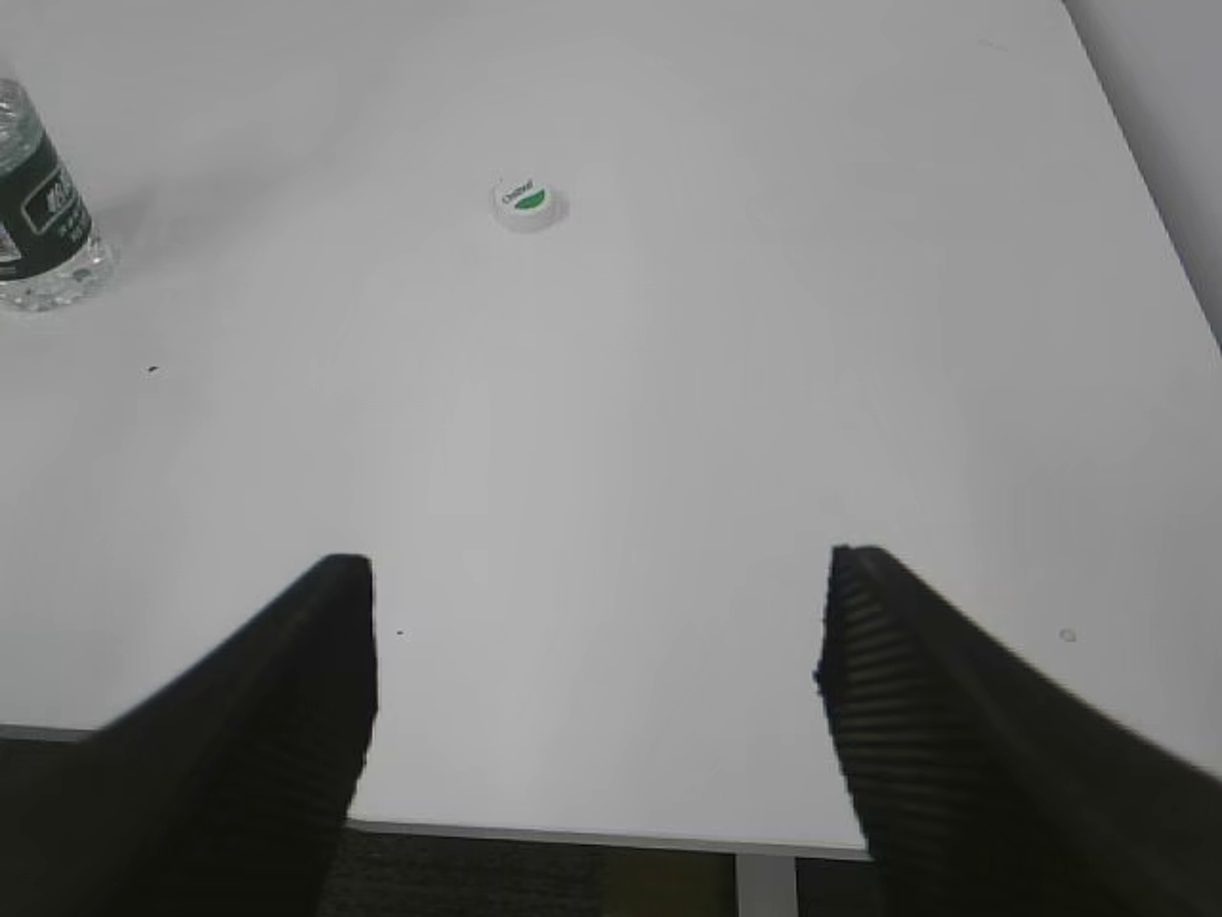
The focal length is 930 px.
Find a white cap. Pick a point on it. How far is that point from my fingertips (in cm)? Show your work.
Where the fingertips would meet: pixel (606, 619), depth ≈ 12.1 cm
White cap: pixel (524, 201), depth ≈ 49.6 cm
Ahead = object depth - fingertip depth = 49.6 - 12.1 = 37.5 cm
Right of the fingertips ≈ -4.7 cm
Down from the fingertips ≈ -14.3 cm
Straight-line distance = √(ahead² + right² + down²) = √(37.5² + (-4.7)² + (-14.3)²) = 40.4 cm
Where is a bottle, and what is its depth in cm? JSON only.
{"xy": [58, 258], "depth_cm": 42.7}
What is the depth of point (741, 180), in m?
0.532
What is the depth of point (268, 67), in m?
0.566
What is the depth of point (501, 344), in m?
0.452
